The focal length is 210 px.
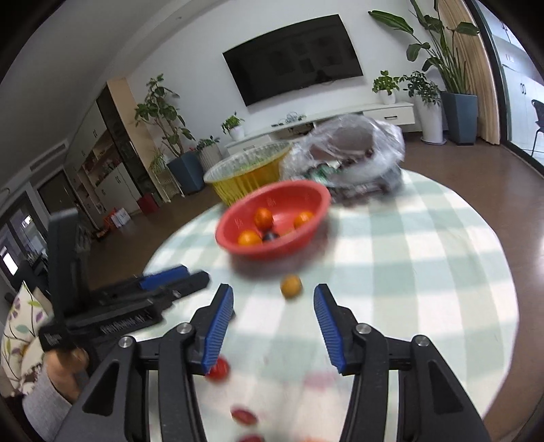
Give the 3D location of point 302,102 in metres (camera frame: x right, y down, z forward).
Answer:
(0.329, -1.472, 1.933)

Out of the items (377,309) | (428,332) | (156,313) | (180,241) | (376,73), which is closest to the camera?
(156,313)

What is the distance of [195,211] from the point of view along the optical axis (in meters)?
2.102

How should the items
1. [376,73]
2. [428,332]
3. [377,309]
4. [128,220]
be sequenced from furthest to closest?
[128,220], [376,73], [377,309], [428,332]

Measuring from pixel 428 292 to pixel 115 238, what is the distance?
3.961 metres

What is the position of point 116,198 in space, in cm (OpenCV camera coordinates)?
(-309.7, -74.6, 324.5)

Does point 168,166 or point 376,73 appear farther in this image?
point 168,166

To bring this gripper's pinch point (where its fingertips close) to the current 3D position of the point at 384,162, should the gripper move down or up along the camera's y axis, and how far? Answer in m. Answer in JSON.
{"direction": "up", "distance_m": 0.149}

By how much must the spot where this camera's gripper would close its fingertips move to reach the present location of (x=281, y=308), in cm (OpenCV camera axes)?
(1.0, 5.3, 11.9)

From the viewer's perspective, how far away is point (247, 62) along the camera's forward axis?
5.511 feet

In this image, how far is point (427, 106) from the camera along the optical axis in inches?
49.31

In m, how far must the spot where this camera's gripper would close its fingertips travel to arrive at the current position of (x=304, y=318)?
0.118

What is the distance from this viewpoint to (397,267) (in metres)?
0.227

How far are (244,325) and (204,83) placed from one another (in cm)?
271.8

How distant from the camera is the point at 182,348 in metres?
0.064

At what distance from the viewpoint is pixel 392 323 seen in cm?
17.7

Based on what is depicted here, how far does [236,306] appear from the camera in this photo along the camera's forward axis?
276 millimetres

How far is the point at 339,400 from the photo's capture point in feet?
0.453

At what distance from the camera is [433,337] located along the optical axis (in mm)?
142

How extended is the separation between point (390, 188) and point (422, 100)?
6.309ft

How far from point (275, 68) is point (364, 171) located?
7.191 feet

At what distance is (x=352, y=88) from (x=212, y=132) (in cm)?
176.6

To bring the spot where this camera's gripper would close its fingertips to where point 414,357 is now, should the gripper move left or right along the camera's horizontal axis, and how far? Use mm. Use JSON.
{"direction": "right", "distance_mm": 52}

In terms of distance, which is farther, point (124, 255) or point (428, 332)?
point (124, 255)

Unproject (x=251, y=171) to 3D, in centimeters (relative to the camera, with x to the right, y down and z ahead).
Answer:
(-4.4, -13.6, 42.1)

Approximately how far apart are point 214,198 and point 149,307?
2.207m

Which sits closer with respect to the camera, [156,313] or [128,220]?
[156,313]
